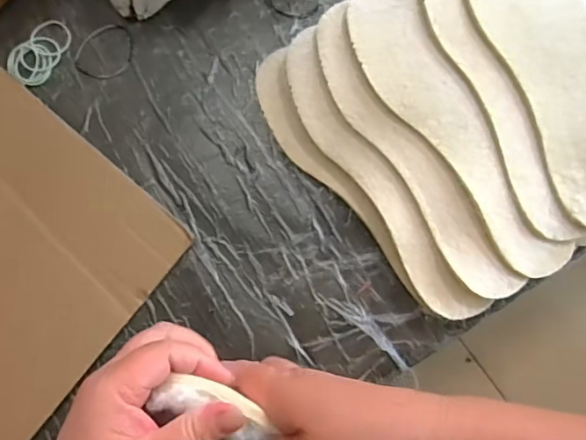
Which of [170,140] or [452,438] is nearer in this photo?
[452,438]

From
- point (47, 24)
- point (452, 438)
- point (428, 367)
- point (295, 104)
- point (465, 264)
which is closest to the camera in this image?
point (452, 438)

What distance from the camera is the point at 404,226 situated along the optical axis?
44.1cm

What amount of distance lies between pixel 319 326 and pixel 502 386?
844 mm

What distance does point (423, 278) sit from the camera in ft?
1.432

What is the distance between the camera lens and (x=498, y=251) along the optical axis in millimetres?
423

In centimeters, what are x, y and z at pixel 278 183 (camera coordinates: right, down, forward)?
(-1.6, -3.4, 49.2)

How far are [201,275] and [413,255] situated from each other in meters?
0.189

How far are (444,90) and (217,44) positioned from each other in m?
0.219

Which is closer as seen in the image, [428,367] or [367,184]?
[367,184]

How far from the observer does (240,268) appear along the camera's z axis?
0.482 metres

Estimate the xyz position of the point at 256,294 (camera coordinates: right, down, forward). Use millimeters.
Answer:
(-36, 67, 476)

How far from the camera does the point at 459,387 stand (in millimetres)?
1181

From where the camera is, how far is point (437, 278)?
0.438 metres

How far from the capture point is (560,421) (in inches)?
9.87

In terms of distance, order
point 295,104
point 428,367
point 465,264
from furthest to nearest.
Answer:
point 428,367 > point 295,104 > point 465,264

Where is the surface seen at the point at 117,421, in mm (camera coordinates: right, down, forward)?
(-89, 101, 256)

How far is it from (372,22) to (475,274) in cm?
22.7

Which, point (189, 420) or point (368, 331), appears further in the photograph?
point (368, 331)

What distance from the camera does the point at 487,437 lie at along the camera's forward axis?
0.809ft

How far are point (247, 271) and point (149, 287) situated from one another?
0.093m

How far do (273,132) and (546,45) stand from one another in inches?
9.32

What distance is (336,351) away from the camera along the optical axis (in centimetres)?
45.8
